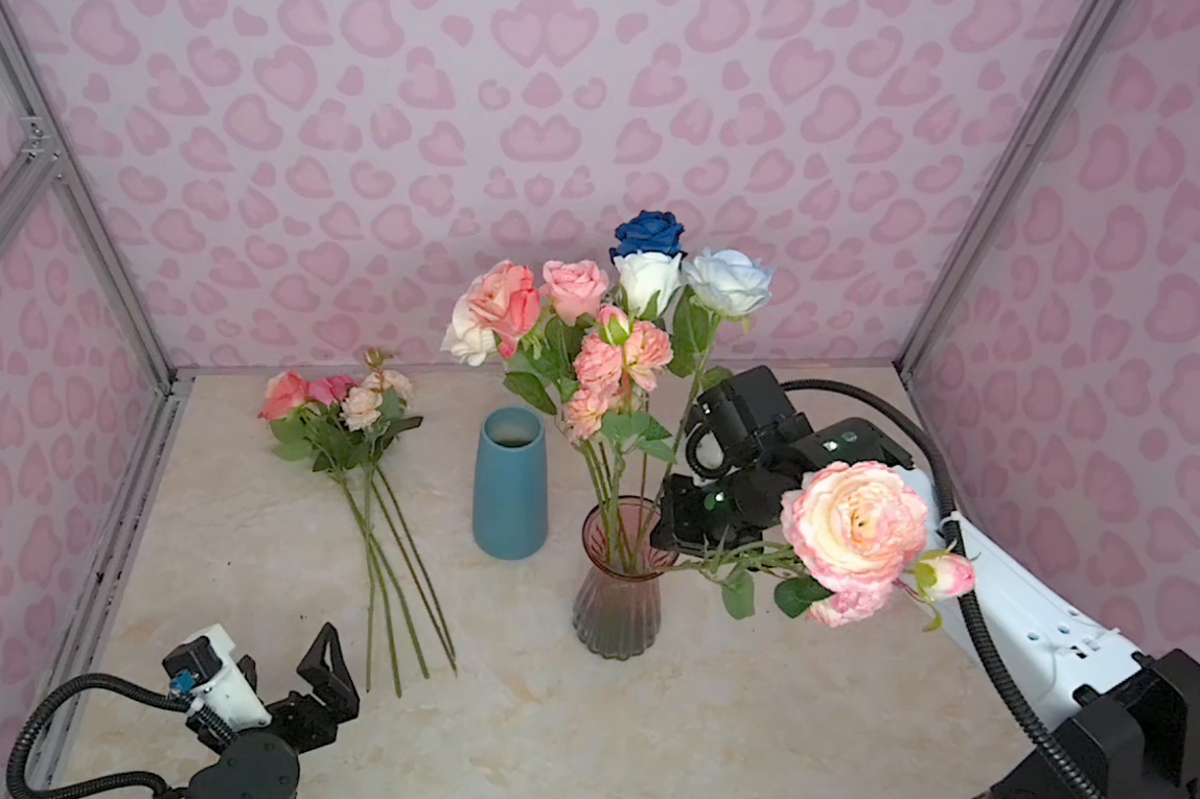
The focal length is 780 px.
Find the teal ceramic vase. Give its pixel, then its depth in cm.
(510, 491), 93.3 cm
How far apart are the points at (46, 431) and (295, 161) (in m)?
0.468
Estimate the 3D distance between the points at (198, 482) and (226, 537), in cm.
11.9
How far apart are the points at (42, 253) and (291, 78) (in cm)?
37.8
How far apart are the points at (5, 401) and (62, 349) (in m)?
0.140
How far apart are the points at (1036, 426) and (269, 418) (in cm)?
101.2
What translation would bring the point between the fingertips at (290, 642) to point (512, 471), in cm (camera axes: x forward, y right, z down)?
16.4, 21.4, -15.4
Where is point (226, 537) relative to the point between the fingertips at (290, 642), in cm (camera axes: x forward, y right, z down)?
30.5, -16.5, -6.0
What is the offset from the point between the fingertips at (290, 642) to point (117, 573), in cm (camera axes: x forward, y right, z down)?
29.4, -30.5, -1.3
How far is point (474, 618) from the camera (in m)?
0.968
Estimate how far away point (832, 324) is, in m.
1.211
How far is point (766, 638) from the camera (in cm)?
94.7
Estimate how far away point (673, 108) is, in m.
0.953
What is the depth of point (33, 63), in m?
0.898
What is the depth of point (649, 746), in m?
0.867
